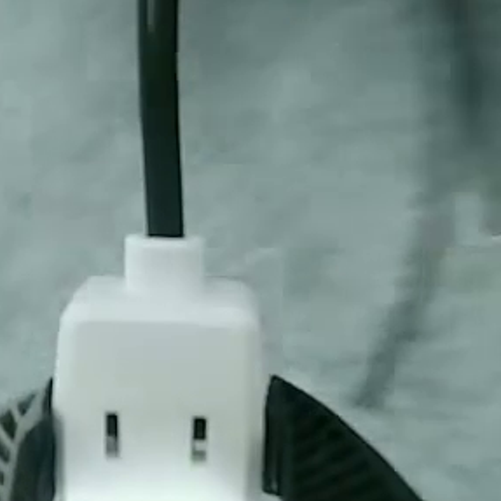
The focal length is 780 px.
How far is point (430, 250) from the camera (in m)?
0.229
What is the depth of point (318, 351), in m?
0.247
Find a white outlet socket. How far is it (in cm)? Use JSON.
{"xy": [152, 466], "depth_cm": 11.5}
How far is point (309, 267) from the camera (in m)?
0.241
